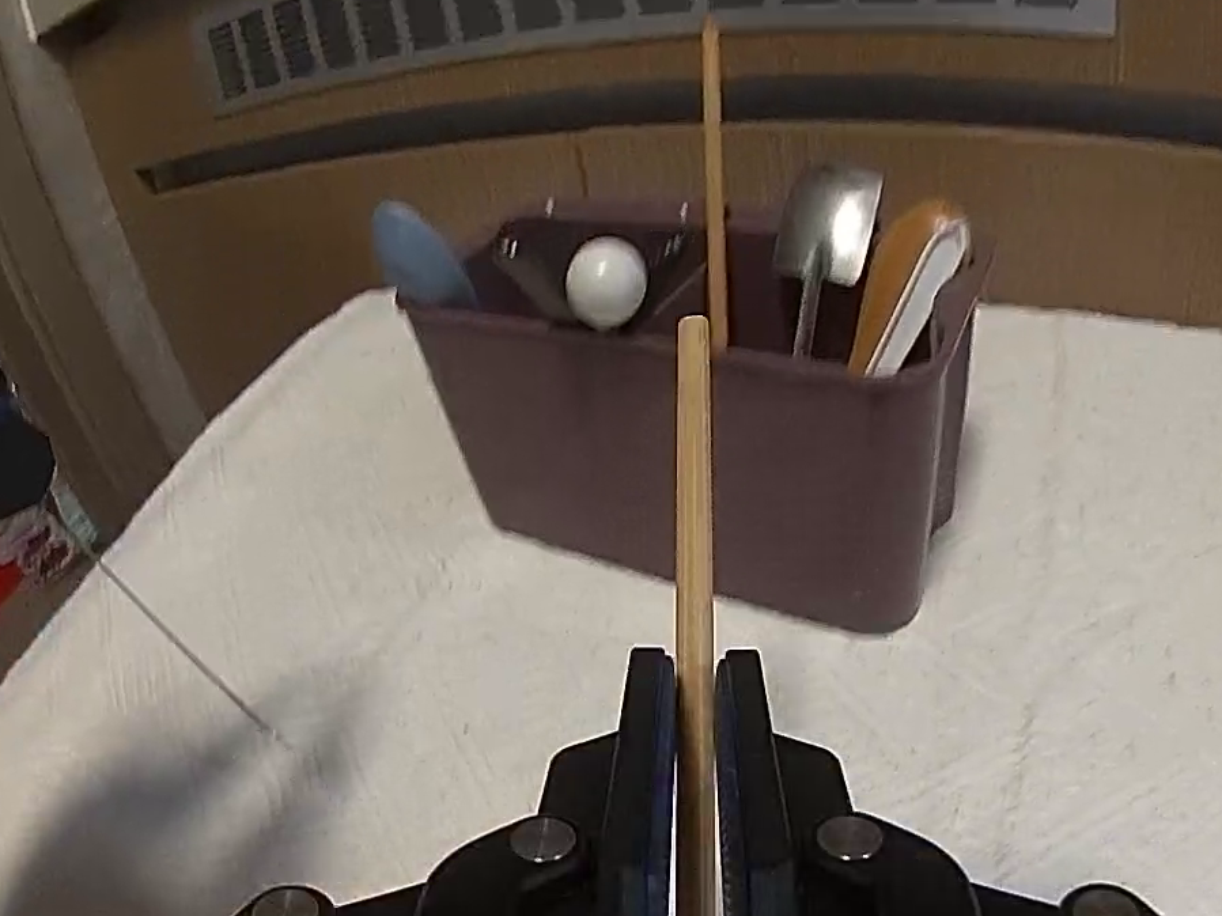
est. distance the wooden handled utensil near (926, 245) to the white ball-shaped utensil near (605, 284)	0.099 meters
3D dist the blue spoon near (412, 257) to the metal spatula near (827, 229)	0.136 meters
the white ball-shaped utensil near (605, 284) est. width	0.024 meters
